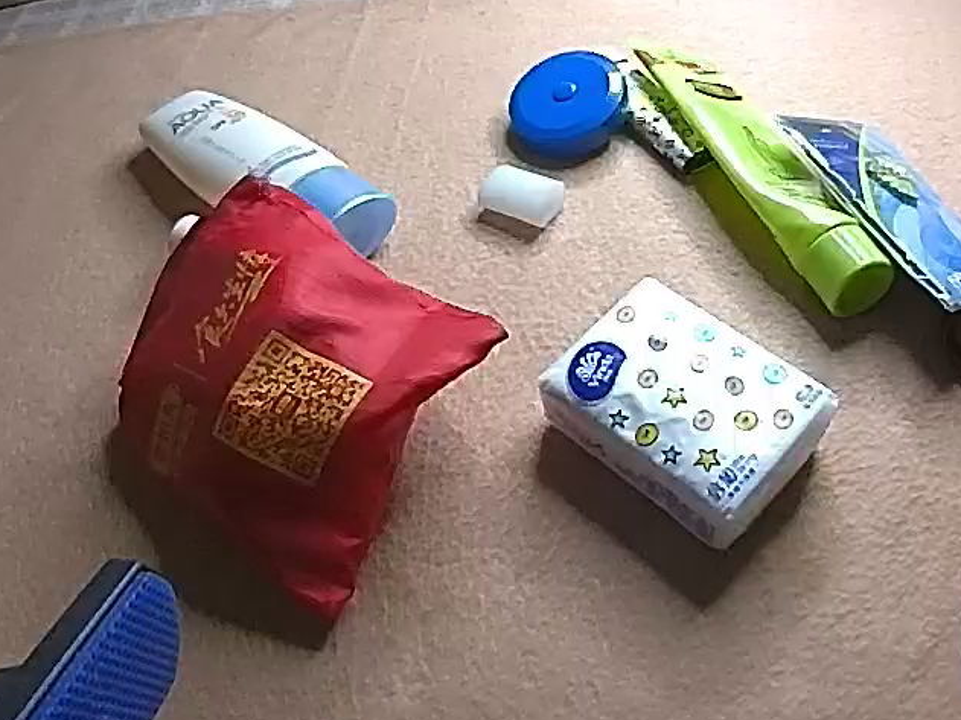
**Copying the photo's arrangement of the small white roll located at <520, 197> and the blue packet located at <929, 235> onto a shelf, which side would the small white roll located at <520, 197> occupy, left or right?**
Left

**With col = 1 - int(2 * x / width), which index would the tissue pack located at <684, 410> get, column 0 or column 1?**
Column 0

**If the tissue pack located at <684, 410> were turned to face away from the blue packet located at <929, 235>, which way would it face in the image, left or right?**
Left

